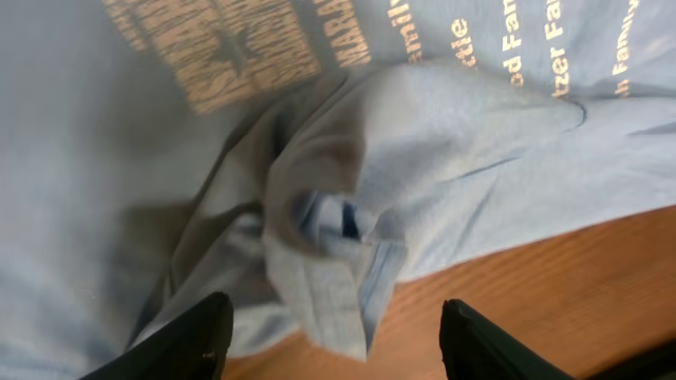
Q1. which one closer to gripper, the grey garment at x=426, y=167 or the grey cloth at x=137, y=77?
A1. grey garment

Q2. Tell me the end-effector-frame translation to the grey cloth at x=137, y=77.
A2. 7.1 cm left; 5.5 cm up; 5.6 cm forward

